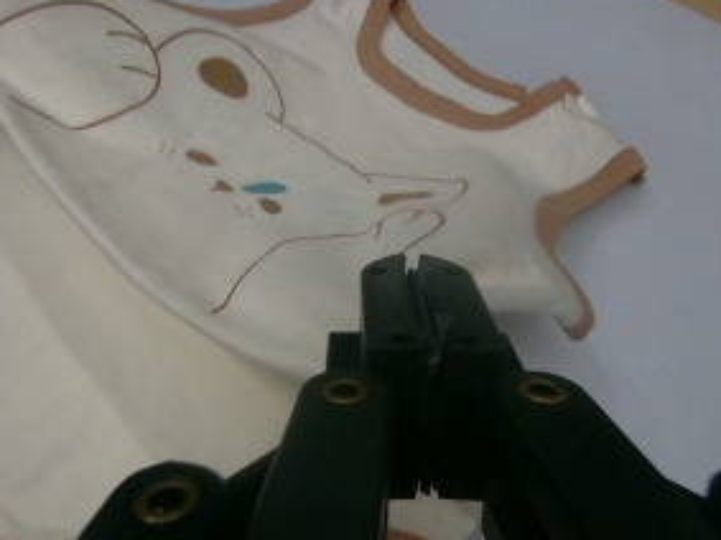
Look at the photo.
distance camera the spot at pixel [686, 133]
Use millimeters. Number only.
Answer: 278
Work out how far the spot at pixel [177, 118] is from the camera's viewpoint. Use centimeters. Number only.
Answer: 22.5
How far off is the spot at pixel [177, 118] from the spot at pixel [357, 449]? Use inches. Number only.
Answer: 7.8
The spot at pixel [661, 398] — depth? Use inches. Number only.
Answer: 7.6
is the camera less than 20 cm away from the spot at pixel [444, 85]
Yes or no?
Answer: No.
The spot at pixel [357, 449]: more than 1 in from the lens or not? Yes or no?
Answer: Yes.
